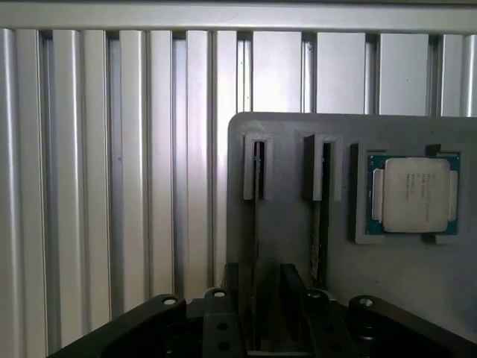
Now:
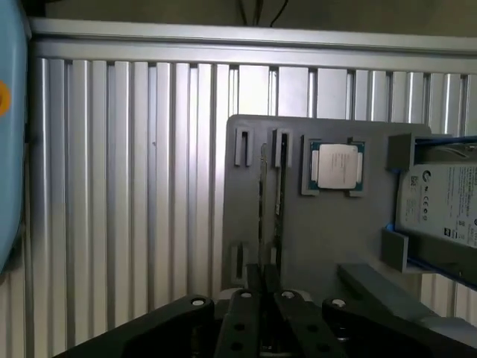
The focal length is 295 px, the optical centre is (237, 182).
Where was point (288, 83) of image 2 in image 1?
[331, 57]
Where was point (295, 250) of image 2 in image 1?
hidden
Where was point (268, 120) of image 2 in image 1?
[298, 121]
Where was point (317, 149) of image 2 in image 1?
[382, 167]
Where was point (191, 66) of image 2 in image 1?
[175, 35]
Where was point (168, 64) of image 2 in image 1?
[138, 32]
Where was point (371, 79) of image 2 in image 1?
[468, 48]
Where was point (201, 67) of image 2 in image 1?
[192, 35]
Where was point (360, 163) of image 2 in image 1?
[454, 189]
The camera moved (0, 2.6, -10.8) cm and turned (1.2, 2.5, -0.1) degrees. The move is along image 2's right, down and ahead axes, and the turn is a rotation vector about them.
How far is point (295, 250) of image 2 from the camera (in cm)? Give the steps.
In image 1: hidden, so can't triangulate
Depth by eye ≈ 29.0 cm
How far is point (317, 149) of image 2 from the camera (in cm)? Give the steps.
In image 1: (382, 167)
Lens distortion: small
Without the rotation = (382, 167) rotated by (-1.2, -2.5, 0.1) degrees = (366, 174)
Disparity in x = 366 - 317 = 49 px
Pixels from centre = 366 - 237 = 129 px
Depth = (focal length · move right - pixels from centre · move ahead) / disparity = (295 · 0 - 129 · (-10.8)) / 49 = (0 - (-1393.2)) / 49 = 1393.2 / 49 = 28.4 cm
